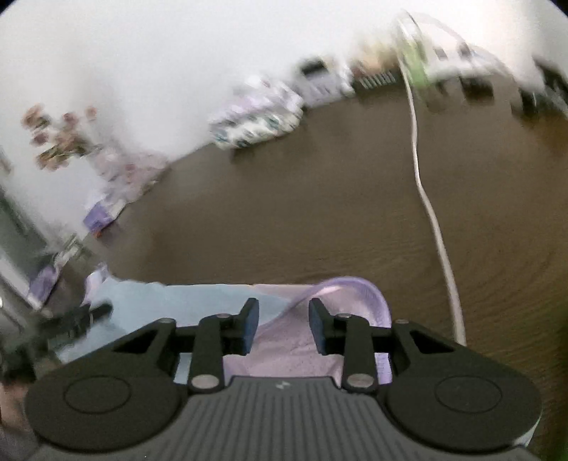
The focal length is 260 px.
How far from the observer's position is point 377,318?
6.02 inches

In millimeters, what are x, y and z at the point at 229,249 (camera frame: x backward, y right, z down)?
(-293, -62, 8)

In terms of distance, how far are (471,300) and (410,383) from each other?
0.387 feet

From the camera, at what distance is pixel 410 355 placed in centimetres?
6.4

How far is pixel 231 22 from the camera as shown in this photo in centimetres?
49.9

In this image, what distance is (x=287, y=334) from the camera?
0.587 ft

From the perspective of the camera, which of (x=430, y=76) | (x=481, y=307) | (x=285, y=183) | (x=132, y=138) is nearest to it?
(x=481, y=307)

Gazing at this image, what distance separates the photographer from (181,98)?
69.5 cm

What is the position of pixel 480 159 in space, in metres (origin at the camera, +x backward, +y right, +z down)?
(-0.206, 0.198, -0.084)

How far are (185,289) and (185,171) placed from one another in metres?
0.489

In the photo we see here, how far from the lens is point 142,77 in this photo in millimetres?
651

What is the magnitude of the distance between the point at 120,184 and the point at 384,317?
911 millimetres

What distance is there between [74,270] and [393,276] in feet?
2.788

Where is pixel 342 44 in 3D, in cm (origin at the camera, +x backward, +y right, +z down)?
(-49.6, 13.8, -47.2)

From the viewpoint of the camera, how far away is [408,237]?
19.2 centimetres

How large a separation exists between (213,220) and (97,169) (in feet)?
2.863

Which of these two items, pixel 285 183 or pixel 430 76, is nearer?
pixel 285 183

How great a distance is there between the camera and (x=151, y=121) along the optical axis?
2.540ft

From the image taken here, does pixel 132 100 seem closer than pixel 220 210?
No

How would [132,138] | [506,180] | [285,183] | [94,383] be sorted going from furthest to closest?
[132,138]
[285,183]
[506,180]
[94,383]

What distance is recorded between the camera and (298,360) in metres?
0.161

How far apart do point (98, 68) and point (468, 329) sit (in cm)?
115.3

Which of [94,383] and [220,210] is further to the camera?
[220,210]
